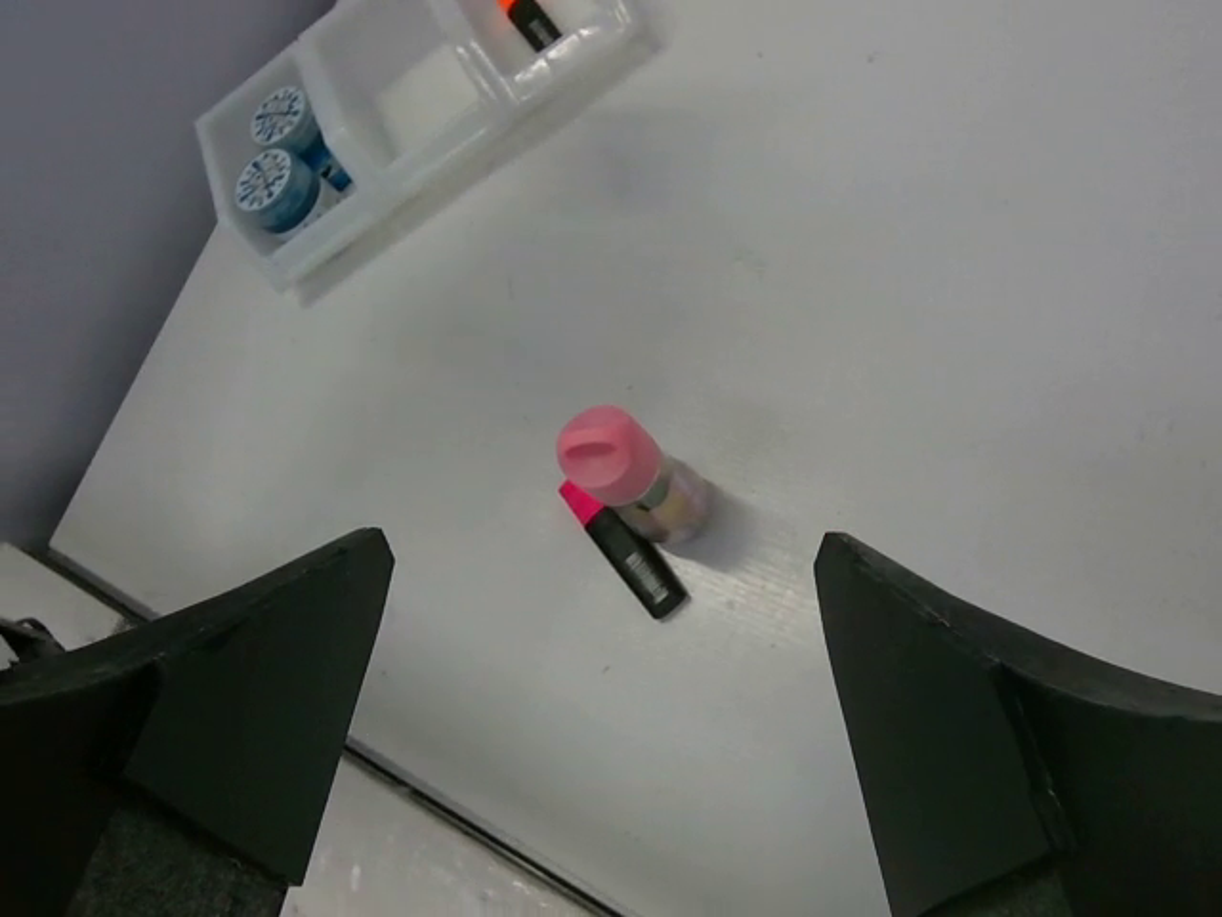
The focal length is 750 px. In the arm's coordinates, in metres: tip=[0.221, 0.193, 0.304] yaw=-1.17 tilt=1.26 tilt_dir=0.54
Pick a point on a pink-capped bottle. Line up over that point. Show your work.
Pink-capped bottle: at (608, 453)
Spot straight below the gripper: (830, 668)
Gap right in the picture ≈ -0.071 m
Gap up in the picture ≈ 0.086 m
Picture right, in the arm's axes = (cos(yaw), sin(yaw)) = (cos(-1.17), sin(-1.17)) = (0.390, -0.921)
Picture up, in the arm's axes = (-sin(yaw), cos(yaw)) = (0.921, 0.390)
Move = gap right × picture right + gap up × picture up = -0.071 × (0.390, -0.921) + 0.086 × (0.921, 0.390) = (0.052, 0.099) m
Goal = tip + move = (0.221, 0.193) + (0.052, 0.099) = (0.273, 0.292) m
Distance to move = √(0.052² + 0.099²) = 0.112 m
Lined up before moving (within 0.02 m)? 0.112 ≥ 0.02, so no
